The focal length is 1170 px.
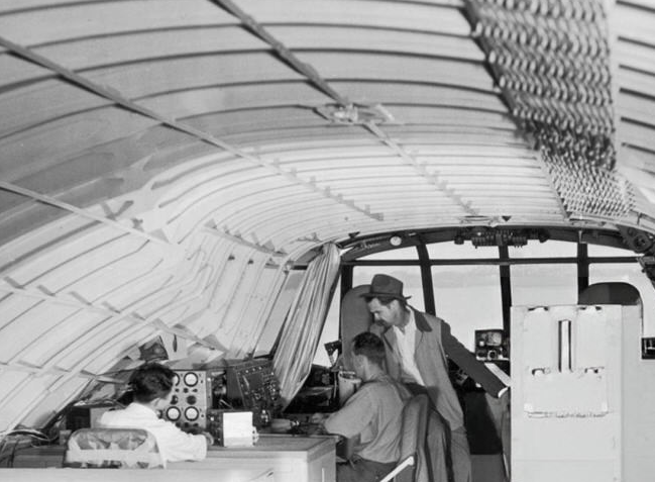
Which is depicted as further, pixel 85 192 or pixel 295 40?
pixel 85 192

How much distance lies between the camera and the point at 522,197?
6.48m

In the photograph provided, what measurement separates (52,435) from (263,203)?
1.75 meters

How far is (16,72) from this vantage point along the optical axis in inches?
129

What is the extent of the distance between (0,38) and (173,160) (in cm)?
177

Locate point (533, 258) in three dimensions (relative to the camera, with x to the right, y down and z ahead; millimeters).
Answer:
(1580, 133, 8961)

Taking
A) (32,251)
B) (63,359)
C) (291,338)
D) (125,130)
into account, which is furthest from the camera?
(291,338)

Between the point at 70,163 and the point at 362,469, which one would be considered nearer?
the point at 70,163

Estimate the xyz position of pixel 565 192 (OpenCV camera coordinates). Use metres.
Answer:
(1.24, -0.25, 6.11)

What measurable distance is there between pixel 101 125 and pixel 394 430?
378 cm

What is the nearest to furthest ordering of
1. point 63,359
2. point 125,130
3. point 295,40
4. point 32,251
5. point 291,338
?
1. point 295,40
2. point 125,130
3. point 32,251
4. point 63,359
5. point 291,338

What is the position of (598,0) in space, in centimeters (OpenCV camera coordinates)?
(58, -51, 253)

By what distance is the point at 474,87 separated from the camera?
3.69 meters

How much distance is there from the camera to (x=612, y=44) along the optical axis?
2.83 m

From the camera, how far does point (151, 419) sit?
5.60 metres

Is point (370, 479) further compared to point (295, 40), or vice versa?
point (370, 479)

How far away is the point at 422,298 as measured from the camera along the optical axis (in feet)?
30.0

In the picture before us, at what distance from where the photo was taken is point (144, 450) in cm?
531

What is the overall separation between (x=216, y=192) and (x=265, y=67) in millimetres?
2142

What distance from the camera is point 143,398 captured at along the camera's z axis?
5613mm

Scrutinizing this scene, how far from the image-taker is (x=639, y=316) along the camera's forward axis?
6485 mm

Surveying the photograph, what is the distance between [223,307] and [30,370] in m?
1.72

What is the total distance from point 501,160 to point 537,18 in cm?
234
